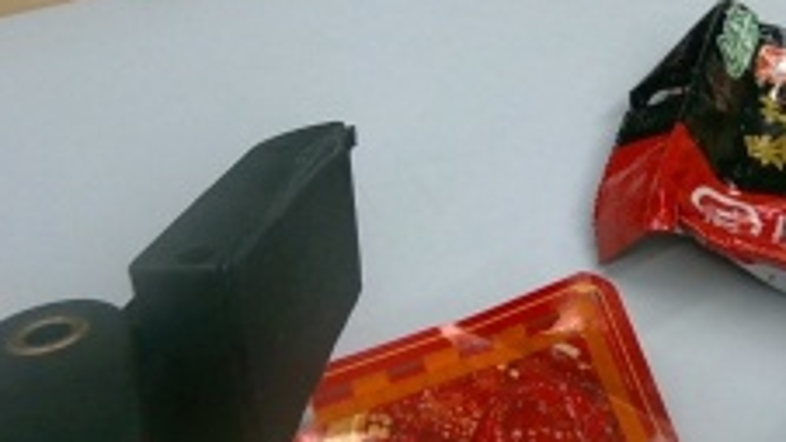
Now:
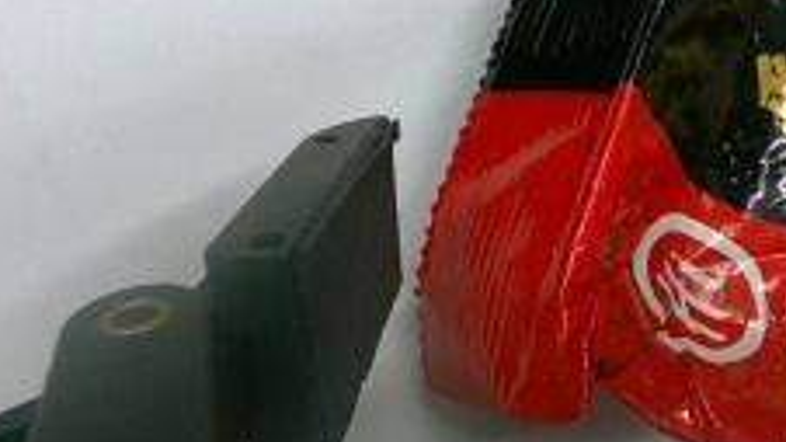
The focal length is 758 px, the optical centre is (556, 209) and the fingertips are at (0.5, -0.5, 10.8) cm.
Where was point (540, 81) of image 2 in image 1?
[640, 138]
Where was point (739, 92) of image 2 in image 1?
[736, 148]
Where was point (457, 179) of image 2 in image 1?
[607, 178]
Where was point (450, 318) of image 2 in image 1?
[611, 218]
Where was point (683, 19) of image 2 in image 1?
[702, 111]
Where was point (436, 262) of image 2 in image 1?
[602, 202]
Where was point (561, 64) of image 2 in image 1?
[648, 131]
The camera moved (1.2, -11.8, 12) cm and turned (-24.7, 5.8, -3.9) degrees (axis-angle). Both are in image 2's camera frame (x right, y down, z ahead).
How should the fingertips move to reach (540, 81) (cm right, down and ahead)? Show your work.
Same point in image 1: (640, 138)
Lens distortion: small
With the camera's turn undone = (640, 138) rotated by (24.7, -5.8, 3.9) degrees = (586, -223)
Shift in y = -223 − 81 = -304 px
Pixels from centre = -223 − 209 = -432 px
Depth = (focal length × move down − pixels from centre × move ahead) / shift = (758 × (-11.8) − (-432) × 12) / (-304) = (-8944.4 − (-5184)) / (-304) = -3760.4 / (-304) = 12.4 cm
Right of the camera = (x − centre x) × depth / focal length = (540 − 556) × 12.4 / 758 = -0.3 cm
Down from the camera = (y − centre y) × depth / focal length = (81 − 209) × 12.4 / 758 = -2.1 cm
Offset = (right, down, depth) − fingertips = (-0.3, -2.1, 12.4) − (0.5, -0.5, 10.8) = (-0.8, -1.6, 1.6) cm
Would closing now pinch that exact spot? no
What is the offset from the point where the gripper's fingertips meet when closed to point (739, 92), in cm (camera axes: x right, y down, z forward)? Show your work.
Same point in image 1: (736, 148)
Lens distortion: small
With the camera's turn undone = (736, 148) rotated by (24.7, -5.8, 3.9) degrees = (691, -199)
Shift in y = -199 − 92 = -291 px
Pixels from centre = -199 − 209 = -408 px
Depth = (focal length × move down − pixels from centre × move ahead) / shift = (758 × (-11.8) − (-408) × 12) / (-291) = (-8944.4 − (-4896)) / (-291) = -4048.4 / (-291) = 13.9 cm
Right of the camera = (x − centre x) × depth / focal length = (739 − 556) × 13.9 / 758 = 3.4 cm
Down from the camera = (y − centre y) × depth / focal length = (92 − 209) × 13.9 / 758 = -2.1 cm
Offset = (right, down, depth) − fingertips = (3.4, -2.1, 13.9) − (0.5, -0.5, 10.8) = (2.9, -1.6, 3.1) cm
Would closing now pinch that exact spot? no
